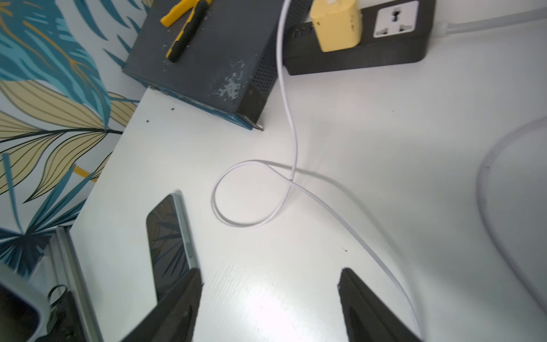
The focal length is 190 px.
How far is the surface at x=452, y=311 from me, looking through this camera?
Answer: Roughly 0.140 meters.
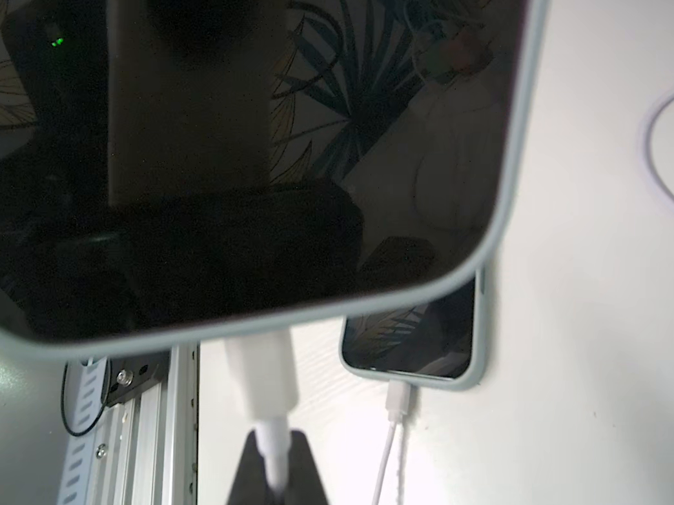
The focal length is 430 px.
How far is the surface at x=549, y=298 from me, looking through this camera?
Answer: Roughly 0.212 meters.
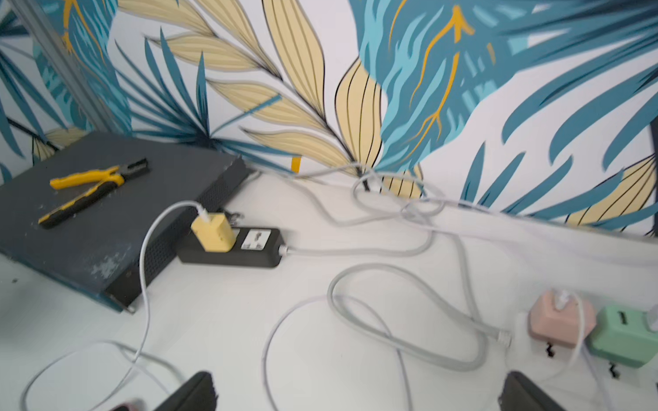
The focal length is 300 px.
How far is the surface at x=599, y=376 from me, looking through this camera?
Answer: Roughly 0.233 meters.
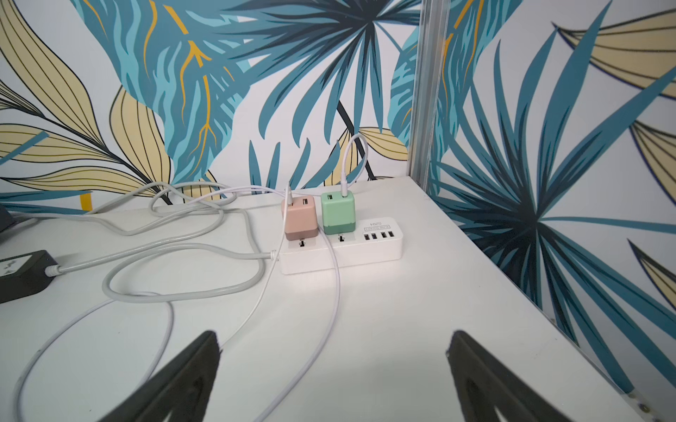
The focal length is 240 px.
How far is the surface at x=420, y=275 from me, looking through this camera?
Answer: Roughly 0.286 meters.
